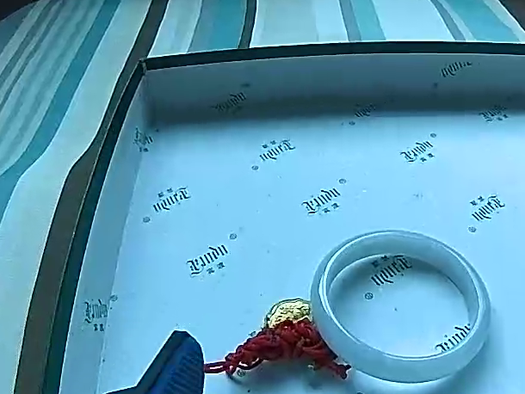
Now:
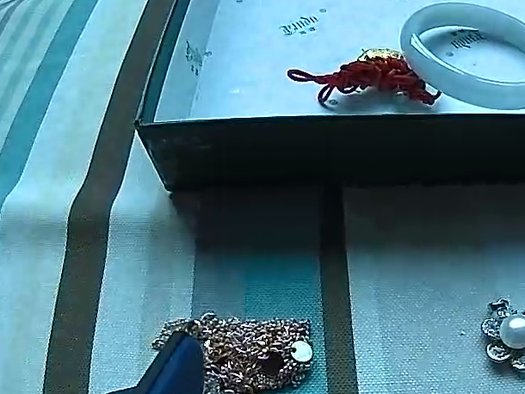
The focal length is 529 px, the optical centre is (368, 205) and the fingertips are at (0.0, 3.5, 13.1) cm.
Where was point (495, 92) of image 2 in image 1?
[410, 368]
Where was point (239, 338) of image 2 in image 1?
out of view
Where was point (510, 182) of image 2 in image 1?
out of view
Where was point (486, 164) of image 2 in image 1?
out of view
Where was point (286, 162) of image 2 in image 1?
out of view
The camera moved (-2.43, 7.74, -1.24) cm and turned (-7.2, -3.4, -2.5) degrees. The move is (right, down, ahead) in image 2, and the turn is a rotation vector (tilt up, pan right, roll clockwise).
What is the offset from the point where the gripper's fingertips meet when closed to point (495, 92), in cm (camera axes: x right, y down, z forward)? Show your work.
Same point in image 1: (410, 368)
Lens distortion: small
Corrected for the turn = (410, 368) rotated by (7.2, 3.4, 2.5) degrees = (434, 301)
Parallax in y = 301 - 92 = 209 px
Pixels from centre = 301 - 205 = 96 px
Depth = (focal length * move down - pixels from centre * move ahead) / parallax = (529 * 7.74 - 96 * (-1.24)) / 209 = (4094.46 - (-119.04)) / 209 = 4213.5 / 209 = 20.2 cm
Right of the camera: about 5.0 cm
Down from the camera: about -4.5 cm
From the fingertips = (right, down, depth) - fingertips = (5.0, -4.5, 20.2) - (0.0, 3.5, 13.1) = (5.0, -8.0, 7.1) cm
Between the fingers? no
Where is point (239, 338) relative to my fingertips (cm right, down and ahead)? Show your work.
Same point in image 1: out of view, so can't triangulate
Depth: about 14.6 cm
Right of the camera: about -3.7 cm
Down from the camera: about 3.8 cm
From the fingertips = (right, down, depth) - fingertips = (-3.7, 3.8, 14.6) - (0.0, 3.5, 13.1) = (-3.7, 0.3, 1.5) cm
Between the fingers? maybe
